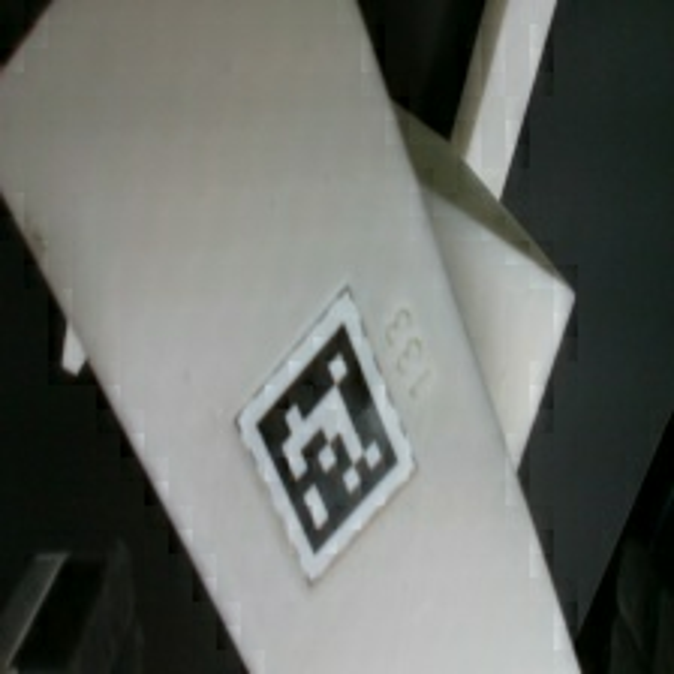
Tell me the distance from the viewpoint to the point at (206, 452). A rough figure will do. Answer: Approx. 3 in
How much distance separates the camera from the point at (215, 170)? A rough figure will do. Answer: Approx. 3 in
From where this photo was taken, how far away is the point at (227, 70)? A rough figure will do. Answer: Approx. 3 in
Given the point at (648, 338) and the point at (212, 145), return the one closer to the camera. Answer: The point at (212, 145)
